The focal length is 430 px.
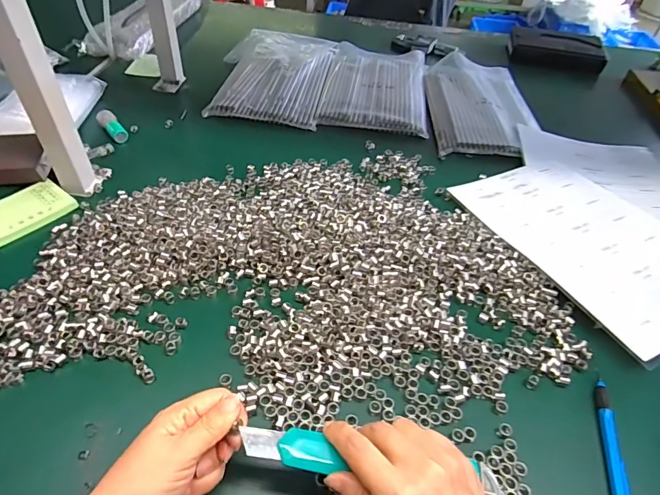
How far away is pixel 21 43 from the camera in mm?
423

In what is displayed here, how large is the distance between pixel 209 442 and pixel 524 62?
3.513 ft

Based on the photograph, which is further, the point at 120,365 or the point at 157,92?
the point at 157,92

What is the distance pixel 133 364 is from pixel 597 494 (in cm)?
39.6

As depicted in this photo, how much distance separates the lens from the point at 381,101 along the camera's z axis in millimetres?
763

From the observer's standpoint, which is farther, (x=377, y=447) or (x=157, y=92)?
(x=157, y=92)

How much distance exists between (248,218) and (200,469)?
28.9 cm

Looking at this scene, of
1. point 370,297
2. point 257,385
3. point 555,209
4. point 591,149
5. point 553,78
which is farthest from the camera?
point 553,78

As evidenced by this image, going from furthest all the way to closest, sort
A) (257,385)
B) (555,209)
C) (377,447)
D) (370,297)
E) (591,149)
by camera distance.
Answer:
1. (591,149)
2. (555,209)
3. (370,297)
4. (257,385)
5. (377,447)

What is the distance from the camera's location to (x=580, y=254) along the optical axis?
1.659ft

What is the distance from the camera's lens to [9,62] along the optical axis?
436 millimetres

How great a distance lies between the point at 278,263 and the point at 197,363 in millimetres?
134

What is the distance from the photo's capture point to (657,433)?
38.0cm

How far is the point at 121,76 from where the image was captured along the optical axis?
82.5 cm

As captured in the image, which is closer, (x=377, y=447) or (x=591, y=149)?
(x=377, y=447)

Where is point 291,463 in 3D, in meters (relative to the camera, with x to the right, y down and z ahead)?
(-0.025, 0.142, 0.285)

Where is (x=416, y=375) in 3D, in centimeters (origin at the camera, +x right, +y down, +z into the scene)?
(7.8, 11.6, 39.1)

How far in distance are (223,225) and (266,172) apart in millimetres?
140

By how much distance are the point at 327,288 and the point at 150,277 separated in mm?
185

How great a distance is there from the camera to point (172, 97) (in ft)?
2.525

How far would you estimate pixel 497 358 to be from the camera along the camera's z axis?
410mm

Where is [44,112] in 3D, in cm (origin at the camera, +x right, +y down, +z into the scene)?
(-31.6, -14.9, 47.8)

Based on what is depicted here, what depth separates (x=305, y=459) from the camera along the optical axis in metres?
0.286
